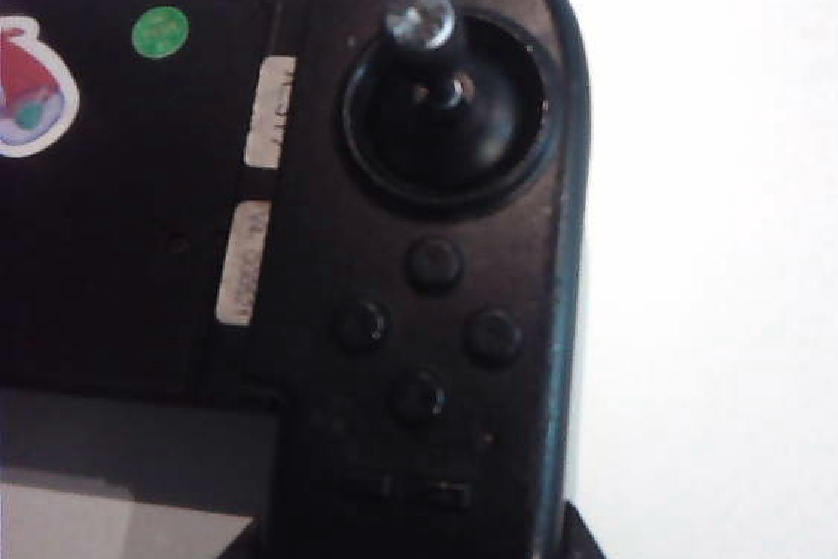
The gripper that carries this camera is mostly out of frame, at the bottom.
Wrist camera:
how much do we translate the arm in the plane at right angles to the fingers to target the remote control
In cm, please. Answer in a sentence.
That's 2.1 centimeters left and 4.1 centimeters up.
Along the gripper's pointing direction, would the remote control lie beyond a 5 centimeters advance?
no
